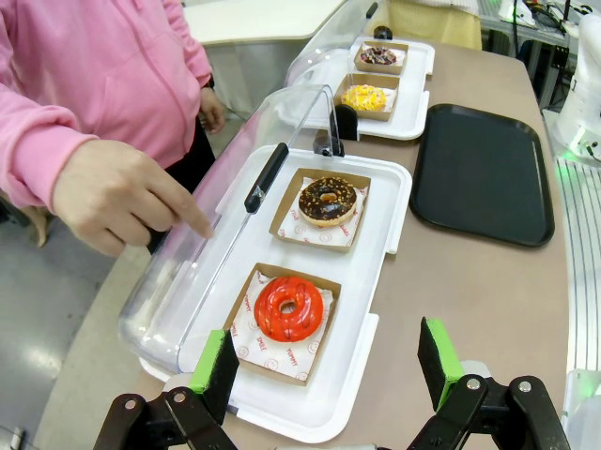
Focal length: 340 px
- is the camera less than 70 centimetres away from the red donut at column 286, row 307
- Yes
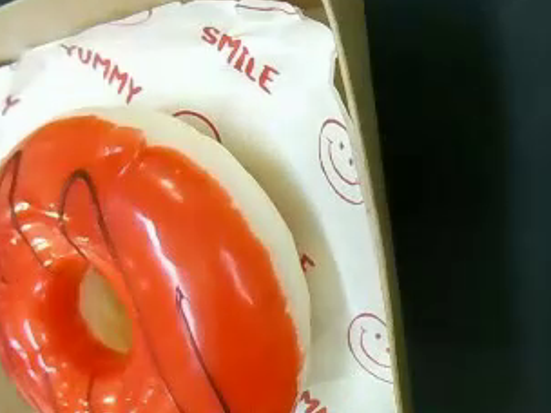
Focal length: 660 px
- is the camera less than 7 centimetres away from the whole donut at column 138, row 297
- No
